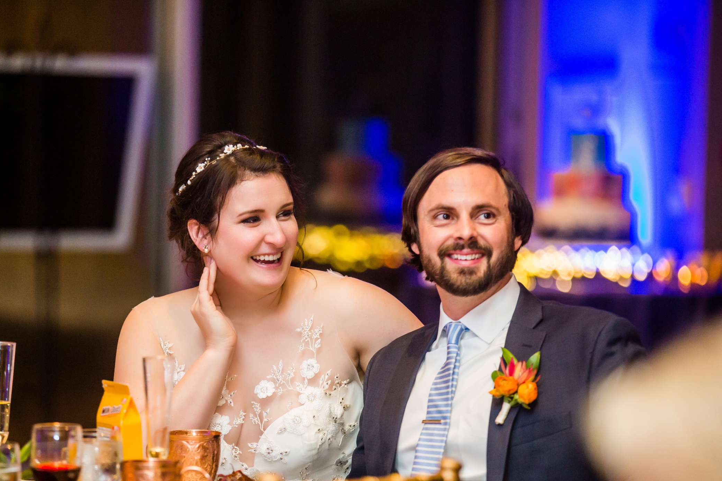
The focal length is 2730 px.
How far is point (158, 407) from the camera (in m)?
3.43
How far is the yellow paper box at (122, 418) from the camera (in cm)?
358.3
